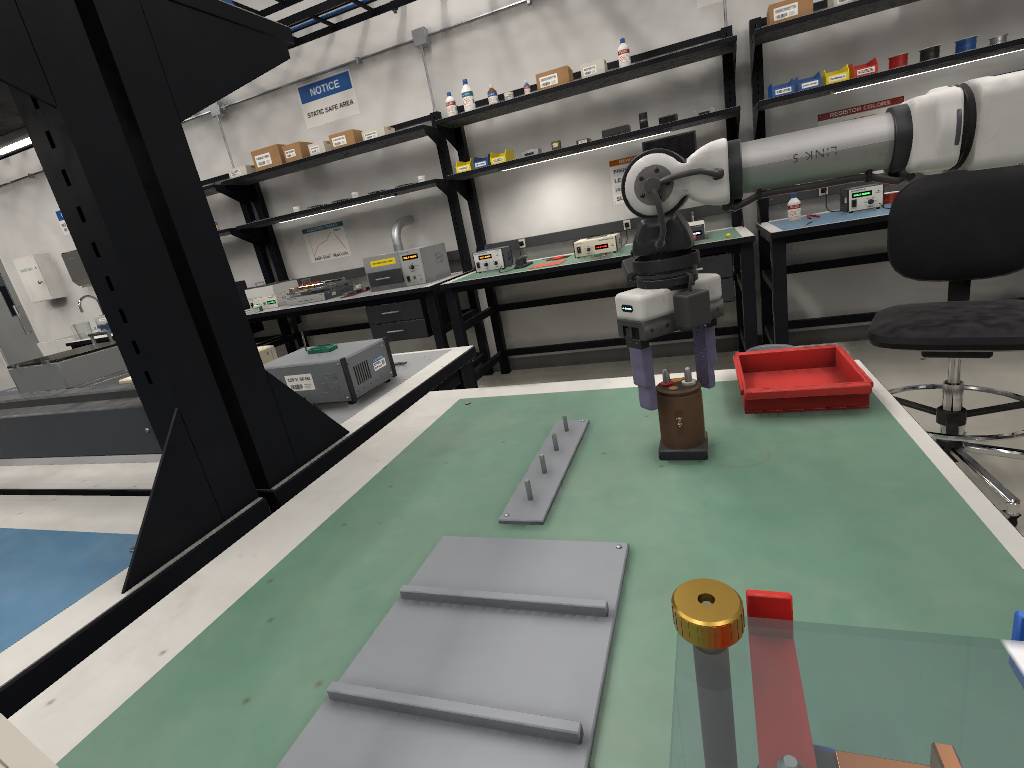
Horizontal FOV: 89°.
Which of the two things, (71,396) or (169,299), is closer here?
(169,299)

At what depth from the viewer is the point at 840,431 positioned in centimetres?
60.1

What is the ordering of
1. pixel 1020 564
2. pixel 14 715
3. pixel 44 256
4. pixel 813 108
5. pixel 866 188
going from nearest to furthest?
pixel 1020 564, pixel 14 715, pixel 866 188, pixel 813 108, pixel 44 256

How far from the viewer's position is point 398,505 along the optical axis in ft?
2.06

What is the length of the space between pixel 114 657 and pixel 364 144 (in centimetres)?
372.5

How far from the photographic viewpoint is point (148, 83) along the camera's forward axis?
24.46 inches

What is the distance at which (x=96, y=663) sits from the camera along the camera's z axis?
1.500 ft

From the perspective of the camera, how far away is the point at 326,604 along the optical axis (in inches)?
18.71

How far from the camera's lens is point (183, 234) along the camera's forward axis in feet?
2.13

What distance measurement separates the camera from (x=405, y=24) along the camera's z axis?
11.780 ft

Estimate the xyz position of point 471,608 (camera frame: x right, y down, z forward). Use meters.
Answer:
(-0.033, 0.183, 0.426)

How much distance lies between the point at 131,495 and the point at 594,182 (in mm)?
3332

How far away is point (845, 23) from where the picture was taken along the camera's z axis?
2870 mm

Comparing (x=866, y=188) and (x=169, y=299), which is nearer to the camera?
(x=169, y=299)

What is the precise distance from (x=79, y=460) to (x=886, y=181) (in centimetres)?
139.4

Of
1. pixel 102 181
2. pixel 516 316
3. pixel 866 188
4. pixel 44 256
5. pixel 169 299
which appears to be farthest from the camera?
pixel 44 256

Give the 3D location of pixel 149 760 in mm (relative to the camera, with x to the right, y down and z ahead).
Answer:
(-245, 254, 352)

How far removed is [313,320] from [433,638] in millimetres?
4683

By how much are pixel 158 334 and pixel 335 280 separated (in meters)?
4.00

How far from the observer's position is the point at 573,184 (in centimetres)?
360.0

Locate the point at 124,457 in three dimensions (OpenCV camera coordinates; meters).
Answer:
(-0.761, 0.144, 1.025)

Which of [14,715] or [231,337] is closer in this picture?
[14,715]

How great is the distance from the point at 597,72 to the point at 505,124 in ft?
2.57
